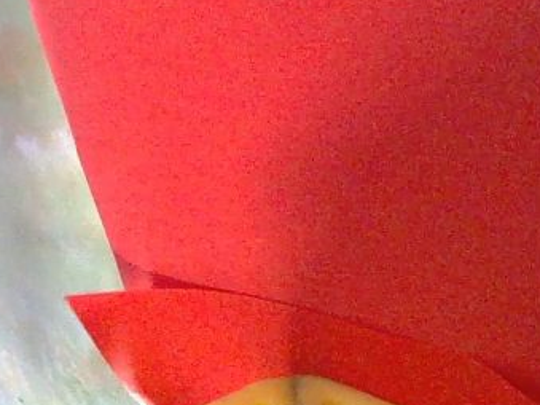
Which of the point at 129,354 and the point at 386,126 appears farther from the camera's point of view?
the point at 129,354

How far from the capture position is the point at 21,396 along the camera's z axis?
0.259m

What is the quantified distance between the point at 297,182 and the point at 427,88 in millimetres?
24

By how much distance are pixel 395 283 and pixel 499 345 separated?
0.044 feet

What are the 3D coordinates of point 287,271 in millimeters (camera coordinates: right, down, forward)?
(2, 10, 87)

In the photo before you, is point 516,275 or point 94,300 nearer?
point 516,275

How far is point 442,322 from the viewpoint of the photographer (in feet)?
0.233

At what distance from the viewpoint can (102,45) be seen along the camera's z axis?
0.101 meters

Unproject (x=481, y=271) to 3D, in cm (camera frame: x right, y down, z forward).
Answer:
(2.2, 0.7, 6.4)

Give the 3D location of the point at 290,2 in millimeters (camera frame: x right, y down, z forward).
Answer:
(2, -22, 68)

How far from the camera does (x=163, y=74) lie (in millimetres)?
91

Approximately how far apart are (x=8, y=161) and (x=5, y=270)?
0.057 m

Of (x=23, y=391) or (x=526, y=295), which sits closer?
(x=526, y=295)

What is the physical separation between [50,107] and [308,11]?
3.13 inches

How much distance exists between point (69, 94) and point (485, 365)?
3.43 inches

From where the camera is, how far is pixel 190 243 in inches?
4.09

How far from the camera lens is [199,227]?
0.326 ft

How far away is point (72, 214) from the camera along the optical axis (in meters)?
0.142

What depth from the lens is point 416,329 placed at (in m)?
0.074

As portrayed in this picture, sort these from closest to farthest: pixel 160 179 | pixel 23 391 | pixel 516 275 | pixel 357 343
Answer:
pixel 516 275
pixel 357 343
pixel 160 179
pixel 23 391

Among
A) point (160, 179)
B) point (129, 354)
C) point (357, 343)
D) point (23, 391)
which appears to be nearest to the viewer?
point (357, 343)

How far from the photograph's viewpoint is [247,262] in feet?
0.306
